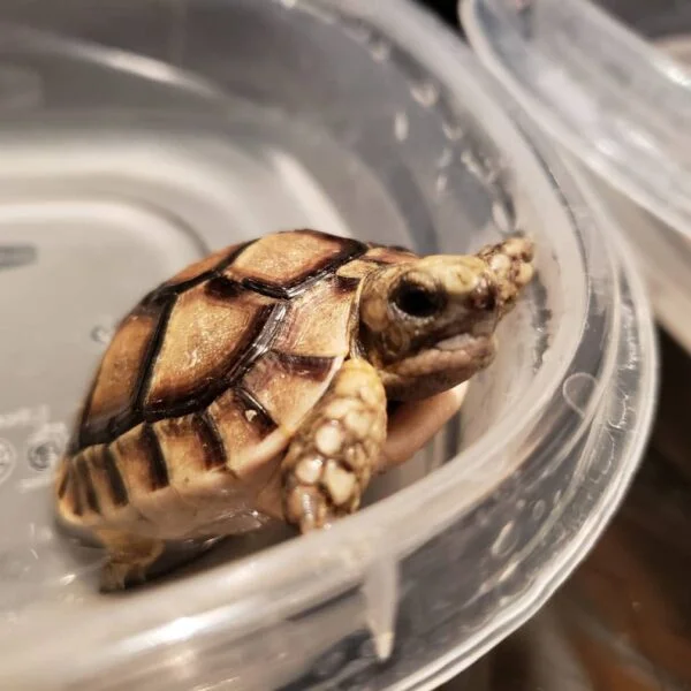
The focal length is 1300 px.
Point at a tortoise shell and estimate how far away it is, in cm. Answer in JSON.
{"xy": [212, 382], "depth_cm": 13.9}
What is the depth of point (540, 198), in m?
0.17
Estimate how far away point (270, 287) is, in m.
0.14
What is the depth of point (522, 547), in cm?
13.5
